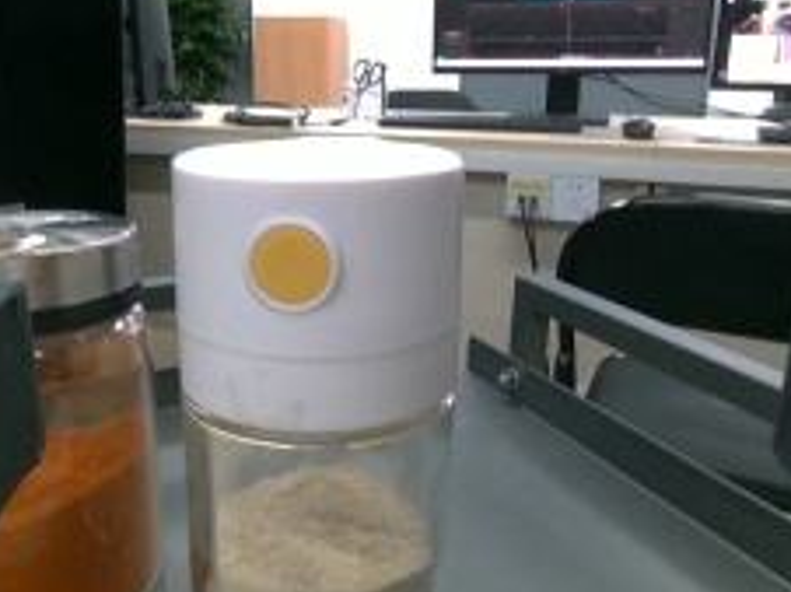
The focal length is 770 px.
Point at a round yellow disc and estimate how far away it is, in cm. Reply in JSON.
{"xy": [292, 250], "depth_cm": 14.6}
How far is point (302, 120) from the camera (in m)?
1.729
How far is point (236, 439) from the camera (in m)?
0.158
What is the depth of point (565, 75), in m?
1.761
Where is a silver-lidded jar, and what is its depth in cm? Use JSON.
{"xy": [64, 565], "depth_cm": 20.4}
